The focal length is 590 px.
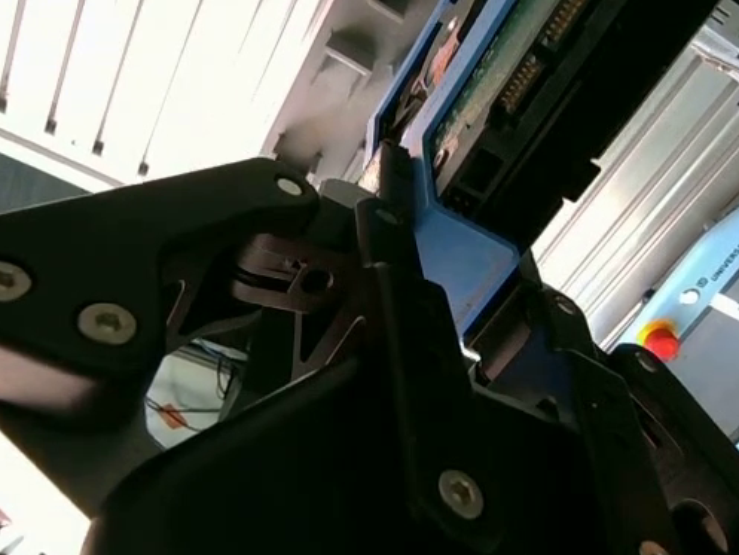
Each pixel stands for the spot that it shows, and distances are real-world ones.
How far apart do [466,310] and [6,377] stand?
0.092 m

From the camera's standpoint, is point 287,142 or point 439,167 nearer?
point 439,167

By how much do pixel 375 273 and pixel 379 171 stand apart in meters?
0.055

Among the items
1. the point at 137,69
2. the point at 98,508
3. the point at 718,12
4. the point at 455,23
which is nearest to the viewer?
the point at 98,508

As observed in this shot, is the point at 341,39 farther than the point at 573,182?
Yes

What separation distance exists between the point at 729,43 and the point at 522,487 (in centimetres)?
29.7

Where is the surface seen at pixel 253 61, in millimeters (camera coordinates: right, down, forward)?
(-92, -171, 464)

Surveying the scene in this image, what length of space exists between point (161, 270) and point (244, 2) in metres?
0.416

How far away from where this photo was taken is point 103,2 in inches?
17.46

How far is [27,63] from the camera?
0.472 m

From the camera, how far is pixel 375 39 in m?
0.443

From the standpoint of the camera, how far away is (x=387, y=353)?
0.081 m

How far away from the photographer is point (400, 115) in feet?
0.702

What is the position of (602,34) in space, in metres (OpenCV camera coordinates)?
(0.045, -0.046, 0.108)

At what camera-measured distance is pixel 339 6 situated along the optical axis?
43.2 centimetres

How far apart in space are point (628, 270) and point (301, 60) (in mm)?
358

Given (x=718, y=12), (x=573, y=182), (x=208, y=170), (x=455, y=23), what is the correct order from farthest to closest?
1. (x=718, y=12)
2. (x=455, y=23)
3. (x=573, y=182)
4. (x=208, y=170)

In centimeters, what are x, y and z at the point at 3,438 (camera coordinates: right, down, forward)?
(-4.0, 1.7, 6.7)

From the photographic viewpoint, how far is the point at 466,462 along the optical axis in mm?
71

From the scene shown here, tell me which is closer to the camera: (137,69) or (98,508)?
(98,508)

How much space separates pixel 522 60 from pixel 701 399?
1.964 feet

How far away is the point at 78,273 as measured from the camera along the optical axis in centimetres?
7.5

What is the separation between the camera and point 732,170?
49.5 cm
